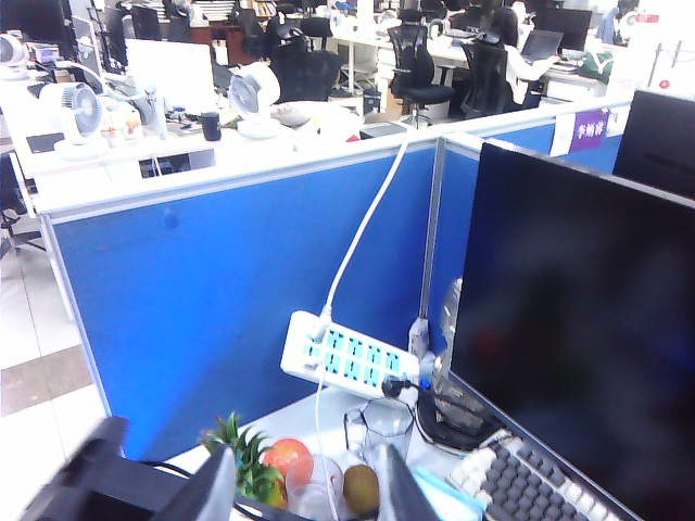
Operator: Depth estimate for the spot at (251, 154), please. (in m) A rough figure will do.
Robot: Close to 2.16 meters.
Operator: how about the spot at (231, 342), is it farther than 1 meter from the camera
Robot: No
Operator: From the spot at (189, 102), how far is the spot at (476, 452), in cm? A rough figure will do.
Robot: About 211 centimeters, straight-line.
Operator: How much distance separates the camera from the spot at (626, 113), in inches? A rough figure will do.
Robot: I'd say 41 inches.
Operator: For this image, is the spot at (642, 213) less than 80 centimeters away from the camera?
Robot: Yes
